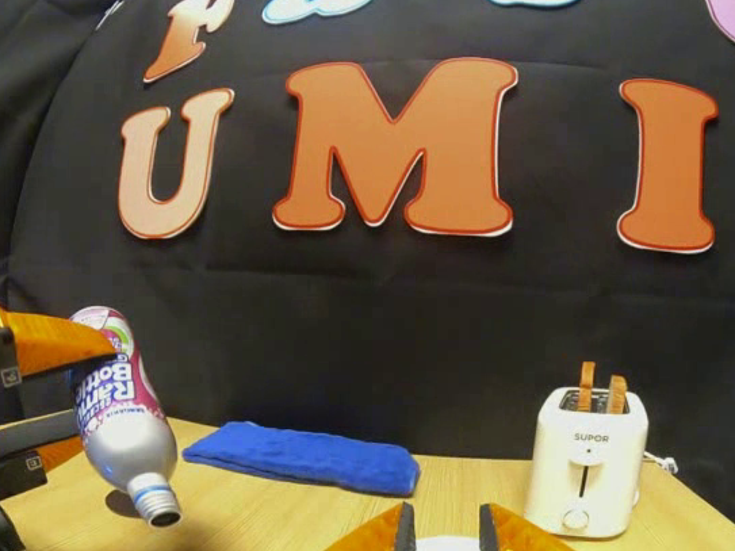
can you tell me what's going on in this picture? a gripper is holding a bottle upside down over a wooden table with a blue cloth and a white toaster, in front of a black backdrop with big cutout letters.
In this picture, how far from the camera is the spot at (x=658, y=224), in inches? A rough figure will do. 20
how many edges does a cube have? a cube has 12 edges.
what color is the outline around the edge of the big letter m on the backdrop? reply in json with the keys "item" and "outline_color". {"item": "letter m", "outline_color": "red"}
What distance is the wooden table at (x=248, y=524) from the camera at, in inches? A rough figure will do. 16
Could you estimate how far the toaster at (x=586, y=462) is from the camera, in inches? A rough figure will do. 13
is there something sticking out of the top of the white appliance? yes, two brown slices
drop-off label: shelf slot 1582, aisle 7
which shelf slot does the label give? the label gives shelf slot 1582.
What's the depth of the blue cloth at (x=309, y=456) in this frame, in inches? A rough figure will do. 23
